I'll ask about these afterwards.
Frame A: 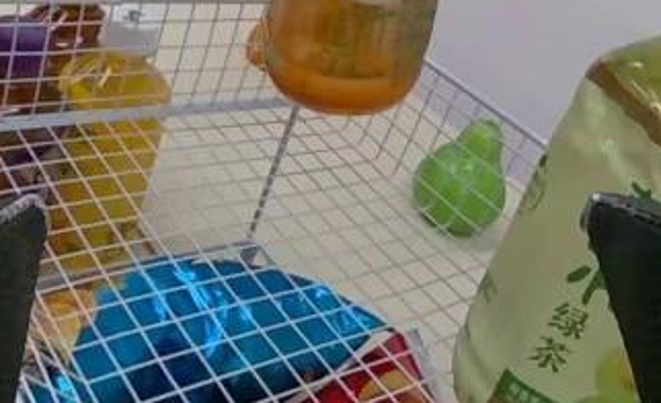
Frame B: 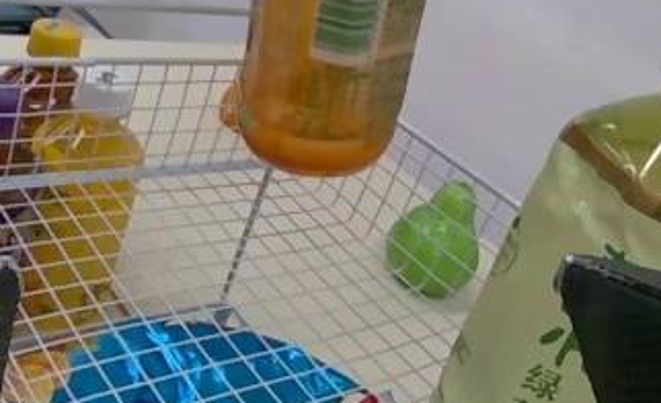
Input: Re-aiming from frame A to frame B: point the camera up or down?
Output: Up
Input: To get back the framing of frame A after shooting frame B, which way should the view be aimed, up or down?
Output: Down
